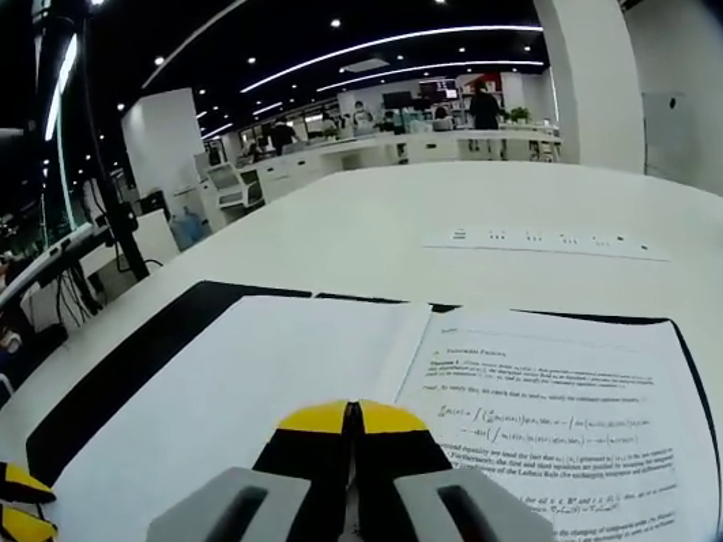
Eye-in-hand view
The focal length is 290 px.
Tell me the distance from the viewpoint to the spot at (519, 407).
10.2 cm
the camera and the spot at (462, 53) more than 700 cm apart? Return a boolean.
false
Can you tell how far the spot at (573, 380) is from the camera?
10.4 cm
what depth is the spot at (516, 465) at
7.9 cm
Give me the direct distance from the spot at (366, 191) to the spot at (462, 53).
644.8 cm
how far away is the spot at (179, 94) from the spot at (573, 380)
536.7 cm
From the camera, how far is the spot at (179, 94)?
335.4 cm
